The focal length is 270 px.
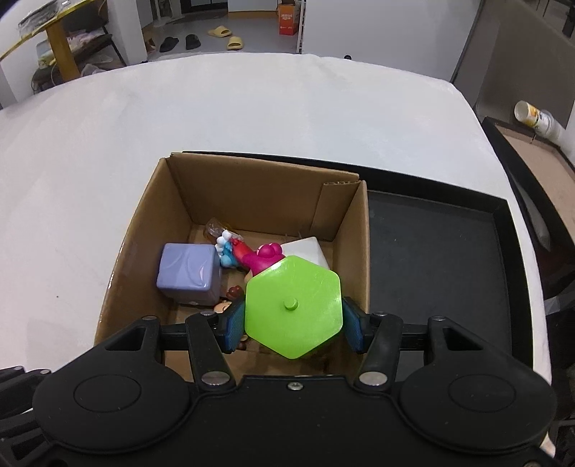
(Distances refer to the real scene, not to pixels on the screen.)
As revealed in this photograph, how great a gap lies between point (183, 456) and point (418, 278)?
0.245m

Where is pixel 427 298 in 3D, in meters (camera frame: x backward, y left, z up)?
(-0.227, -0.125, -0.057)

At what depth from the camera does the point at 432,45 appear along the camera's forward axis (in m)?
0.976

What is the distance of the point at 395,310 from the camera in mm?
222

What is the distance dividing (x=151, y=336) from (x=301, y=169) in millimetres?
134

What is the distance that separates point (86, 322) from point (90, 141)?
0.305 meters

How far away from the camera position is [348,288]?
0.539ft

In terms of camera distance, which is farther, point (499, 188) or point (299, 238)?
point (499, 188)

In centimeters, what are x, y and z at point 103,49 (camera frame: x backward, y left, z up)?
(-91.9, 106.8, 105.2)

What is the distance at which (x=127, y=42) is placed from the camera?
40.20 inches

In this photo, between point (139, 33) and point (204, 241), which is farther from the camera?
point (139, 33)

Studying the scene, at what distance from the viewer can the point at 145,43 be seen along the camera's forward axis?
4.241 ft

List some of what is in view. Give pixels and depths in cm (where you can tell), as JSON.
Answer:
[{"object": "open cardboard box", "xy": [144, 230], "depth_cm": 15.7}, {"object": "lilac cube", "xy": [189, 275], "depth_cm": 17.3}, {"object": "paper cup", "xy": [536, 119]}, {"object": "white block", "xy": [307, 250], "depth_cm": 21.3}, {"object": "green hexagonal block", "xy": [293, 305], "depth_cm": 11.5}, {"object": "black tray", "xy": [438, 244], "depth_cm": 25.3}]

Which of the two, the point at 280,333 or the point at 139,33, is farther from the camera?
the point at 139,33

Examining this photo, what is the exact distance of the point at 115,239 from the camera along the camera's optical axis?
241mm

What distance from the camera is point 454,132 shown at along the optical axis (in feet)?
1.184

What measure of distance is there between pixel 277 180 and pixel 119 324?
5.57 inches

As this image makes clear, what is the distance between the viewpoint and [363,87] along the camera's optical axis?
0.402 meters
